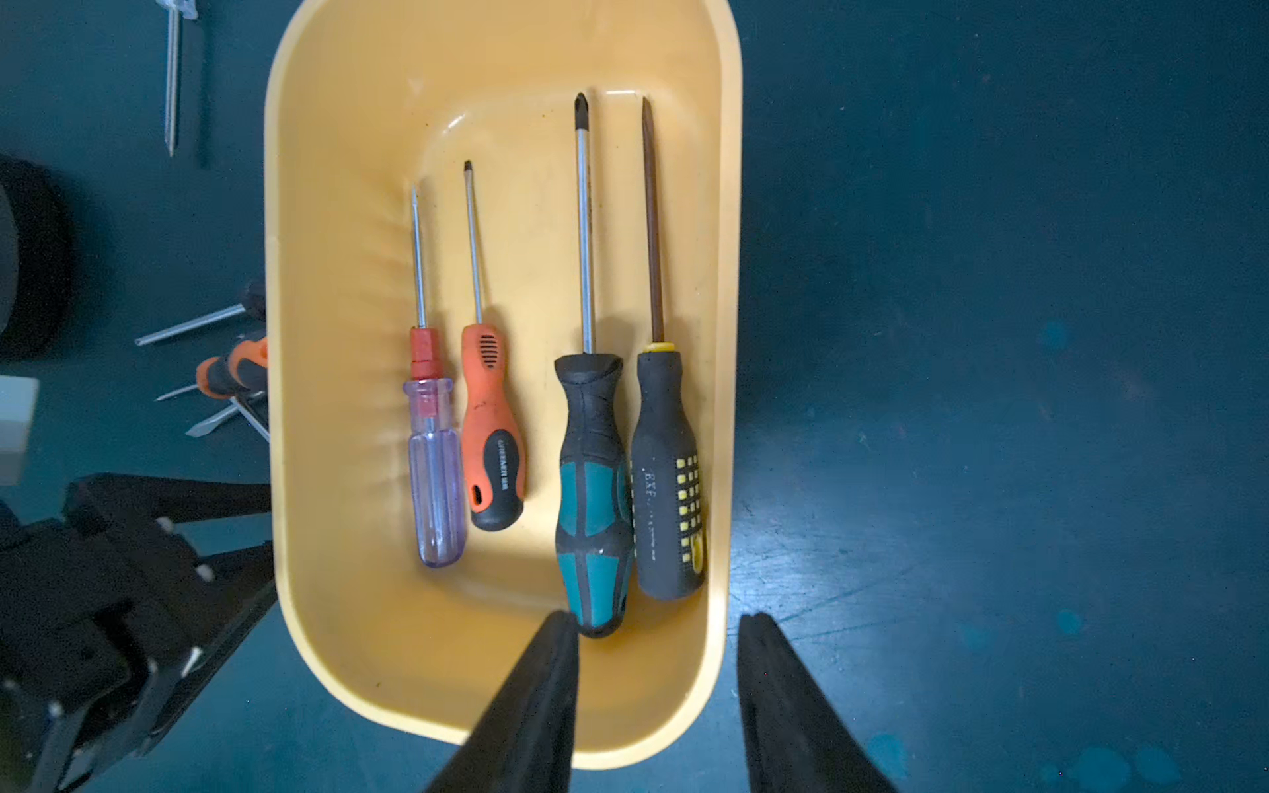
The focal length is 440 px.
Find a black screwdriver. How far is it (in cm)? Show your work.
Position in the image: (663, 447)
Edge pixels: (648, 100), (672, 599)
Apparent span = sqrt((672 - 648)^2 + (599 - 100)^2) = 500 px
Real span: about 19.9 cm
Distance from the camera = focal length * real span / apparent span = 440 * 19.9 / 500 = 17.5 cm
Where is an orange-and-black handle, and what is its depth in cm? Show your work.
Position in the image: (491, 431)
Edge pixels: (462, 430), (516, 424)
Apparent span = sqrt((516 - 462)^2 + (430 - 424)^2) = 54 px
Real span: about 2.4 cm
Distance from the camera = focal length * real span / apparent span = 440 * 2.4 / 54 = 19.6 cm
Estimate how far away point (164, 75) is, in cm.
26.3
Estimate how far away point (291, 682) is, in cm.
25.2
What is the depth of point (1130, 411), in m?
0.171
